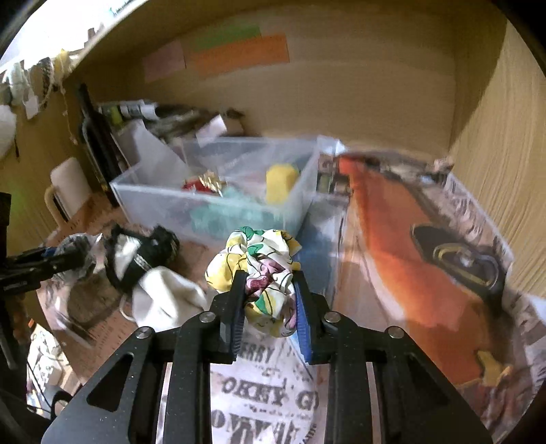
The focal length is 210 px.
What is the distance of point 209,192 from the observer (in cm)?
28.7

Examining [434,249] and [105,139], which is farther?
[105,139]

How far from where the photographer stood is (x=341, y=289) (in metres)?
0.171

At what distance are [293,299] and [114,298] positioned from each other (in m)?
0.201

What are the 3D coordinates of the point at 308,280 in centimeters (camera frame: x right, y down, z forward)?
(3.7, 4.9, 18.5)

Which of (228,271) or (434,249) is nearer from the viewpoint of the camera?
(228,271)

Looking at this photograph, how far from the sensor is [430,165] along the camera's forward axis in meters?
0.304

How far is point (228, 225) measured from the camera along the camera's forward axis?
192 mm

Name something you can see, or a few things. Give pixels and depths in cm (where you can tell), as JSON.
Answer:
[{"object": "clear plastic bin", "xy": [218, 201]}, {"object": "yellow sponge", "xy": [279, 180], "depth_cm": 21.8}, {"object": "floral yellow-and-white scrunchie", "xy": [255, 263], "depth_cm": 12.1}]

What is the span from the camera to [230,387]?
0.361 feet

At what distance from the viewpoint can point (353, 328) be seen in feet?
0.225

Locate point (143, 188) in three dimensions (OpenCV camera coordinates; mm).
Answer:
(-142, -43, 208)

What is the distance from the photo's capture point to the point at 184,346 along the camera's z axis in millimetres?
59

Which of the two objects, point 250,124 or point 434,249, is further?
point 250,124

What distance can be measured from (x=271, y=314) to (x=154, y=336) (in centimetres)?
5.6

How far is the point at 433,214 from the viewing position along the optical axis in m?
0.230

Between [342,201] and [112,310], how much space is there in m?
0.314

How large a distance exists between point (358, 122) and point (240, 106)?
23.9cm
